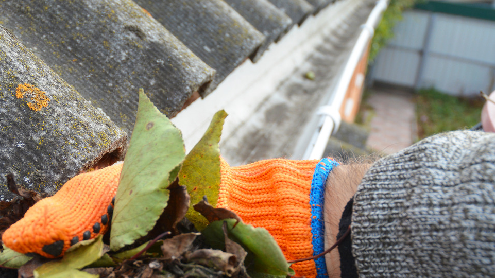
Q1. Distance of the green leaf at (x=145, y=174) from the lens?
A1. about 29.0 cm

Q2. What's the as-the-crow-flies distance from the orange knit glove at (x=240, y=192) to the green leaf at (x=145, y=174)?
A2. about 9.8 cm

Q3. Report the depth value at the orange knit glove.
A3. about 36.9 cm

